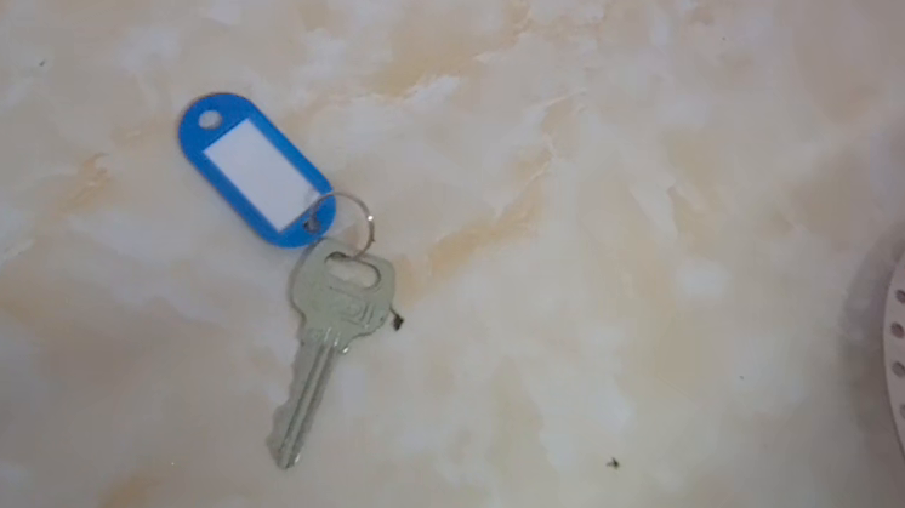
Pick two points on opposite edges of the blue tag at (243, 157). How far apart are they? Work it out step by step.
Actual span ≈ 4.9 cm
Opposite edges: (191, 104), (320, 235)
Span in pixels = √((320 - 191)² + (235 - 104)²) = 184 px
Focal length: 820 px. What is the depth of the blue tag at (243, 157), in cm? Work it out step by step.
Distance from the camera = focal length · actual span / span in pixels = 820 · 4.9 / 184 = 21.8 cm
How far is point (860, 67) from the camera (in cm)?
28.2
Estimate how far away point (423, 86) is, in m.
0.239
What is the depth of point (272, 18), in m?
0.236
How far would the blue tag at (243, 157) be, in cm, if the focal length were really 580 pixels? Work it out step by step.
Distance from the camera = focal length · actual span / span in pixels = 580 · 4.9 / 184 = 15.4 cm
